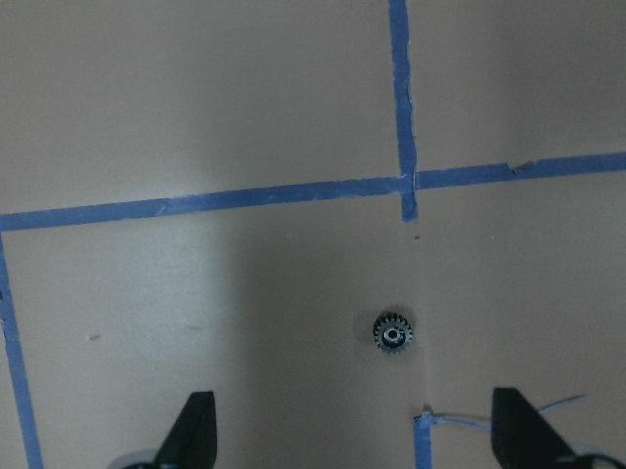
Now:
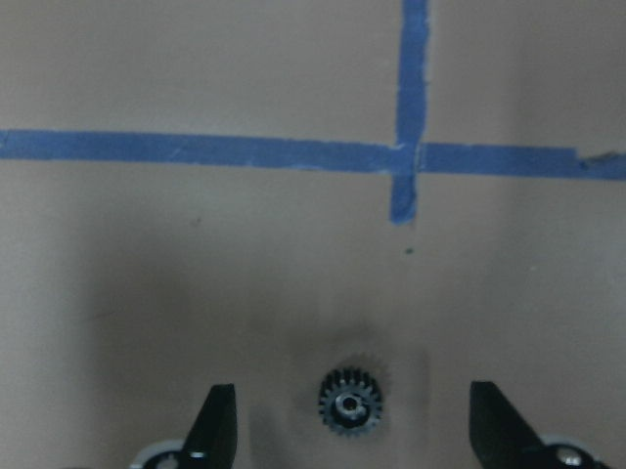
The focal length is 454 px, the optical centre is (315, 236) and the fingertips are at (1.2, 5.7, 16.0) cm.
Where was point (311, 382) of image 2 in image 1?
[367, 324]
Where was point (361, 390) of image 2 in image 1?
[398, 324]
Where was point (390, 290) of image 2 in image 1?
[408, 262]
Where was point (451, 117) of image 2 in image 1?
[432, 155]
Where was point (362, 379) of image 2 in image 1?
[398, 318]
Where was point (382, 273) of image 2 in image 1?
[402, 252]
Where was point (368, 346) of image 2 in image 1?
[399, 298]
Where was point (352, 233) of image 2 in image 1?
[381, 231]
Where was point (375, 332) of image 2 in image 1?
[402, 289]
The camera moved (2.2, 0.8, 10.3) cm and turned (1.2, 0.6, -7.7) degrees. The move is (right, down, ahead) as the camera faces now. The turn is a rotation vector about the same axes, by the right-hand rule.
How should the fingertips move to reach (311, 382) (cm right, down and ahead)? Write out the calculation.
Same point in image 1: (367, 324)
Lens distortion: small
Without the rotation = (367, 324) rotated by (-1.2, -0.6, 7.7) degrees = (349, 340)
Disparity in y = 340 − 382 = -42 px
Pixels from centre = 340 − 236 = 104 px
Depth = (focal length × move down − pixels from centre × move ahead) ÷ disparity = (454 × 0.8 − 104 × 10.3) ÷ (-42) = (363.2 − 1071.2) ÷ (-42) = -708 ÷ (-42) = 16.9 cm
Right of the camera = (x − centre x) × depth ÷ focal length = (311 − 315) × 16.9 ÷ 454 = -0.1 cm
Down from the camera = (y − centre y) × depth ÷ focal length = (382 − 236) × 16.9 ÷ 454 = 5.4 cm
Offset = (right, down, depth) − fingertips = (-0.1, 5.4, 16.9) − (1.2, 5.7, 16.0) = (-1.3, -0.3, 0.9) cm
Between the fingers? maybe
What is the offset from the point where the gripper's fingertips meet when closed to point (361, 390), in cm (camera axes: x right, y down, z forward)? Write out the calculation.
Same point in image 1: (398, 324)
Lens distortion: small
Without the rotation = (398, 324) rotated by (-1.2, -0.6, 7.7) degrees = (380, 344)
Disparity in y = 344 − 390 = -46 px
Pixels from centre = 344 − 236 = 108 px
Depth = (focal length × move down − pixels from centre × move ahead) ÷ disparity = (454 × 0.8 − 108 × 10.3) ÷ (-46) = (363.2 − 1112.4) ÷ (-46) = -749.2 ÷ (-46) = 16.3 cm
Right of the camera = (x − centre x) × depth ÷ focal length = (361 − 315) × 16.3 ÷ 454 = 1.7 cm
Down from the camera = (y − centre y) × depth ÷ focal length = (390 − 236) × 16.3 ÷ 454 = 5.5 cm
Offset = (right, down, depth) − fingertips = (1.7, 5.5, 16.3) − (1.2, 5.7, 16.0) = (0.5, -0.2, 0.3) cm
Between the fingers? yes
